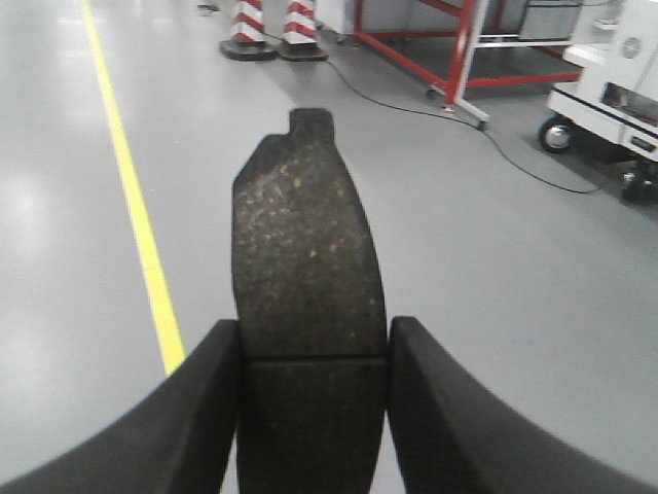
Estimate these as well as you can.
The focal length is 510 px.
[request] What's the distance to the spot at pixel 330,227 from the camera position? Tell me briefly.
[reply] Somewhere near 118 millimeters.
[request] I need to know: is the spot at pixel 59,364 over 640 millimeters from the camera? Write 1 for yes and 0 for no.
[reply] 1
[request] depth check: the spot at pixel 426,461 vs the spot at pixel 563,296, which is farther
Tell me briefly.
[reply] The spot at pixel 563,296 is further away.
